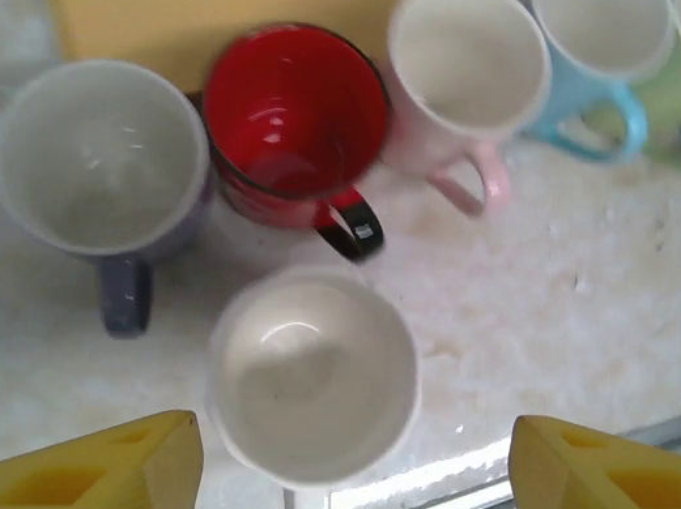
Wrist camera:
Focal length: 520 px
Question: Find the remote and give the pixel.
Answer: I'd need a view that shows the remote, and this one doesn't.

Question: Point to the red mug.
Answer: (293, 116)

Question: Guess how far the marbled tabletop @ (597, 312) is from the lens.
Answer: approx. 34.3 cm

Question: Give the 3D distance separating the point at (608, 304) and the glossy round white mug @ (313, 379).
Answer: approx. 22.7 cm

